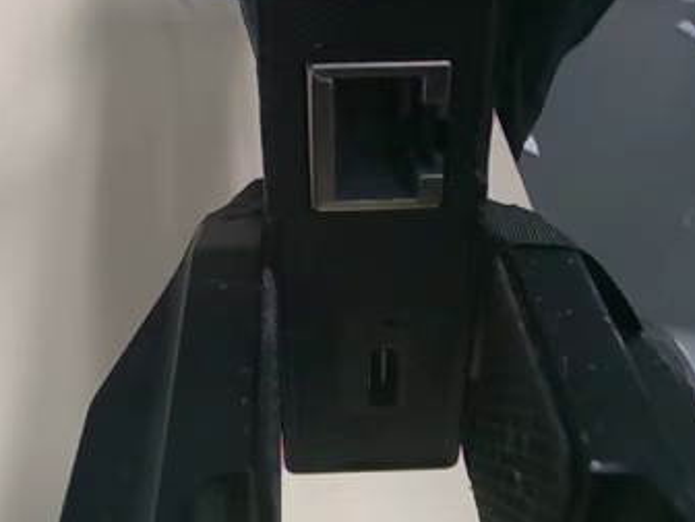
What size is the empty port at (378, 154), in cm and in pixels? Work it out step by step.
Actual size ~ 1.4 cm
Edges: (378, 63), (378, 210)
Apparent size = 210 - 63 = 147 px
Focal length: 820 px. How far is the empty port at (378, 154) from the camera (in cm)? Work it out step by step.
Distance = focal length * actual size / apparent size = 820 * 1.4 / 147 = 7.8 cm
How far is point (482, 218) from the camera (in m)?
0.079
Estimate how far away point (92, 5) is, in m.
0.314
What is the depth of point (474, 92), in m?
0.075
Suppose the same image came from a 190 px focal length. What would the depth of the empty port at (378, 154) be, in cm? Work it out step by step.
Distance = focal length * actual size / apparent size = 190 * 1.4 / 147 = 1.8 cm
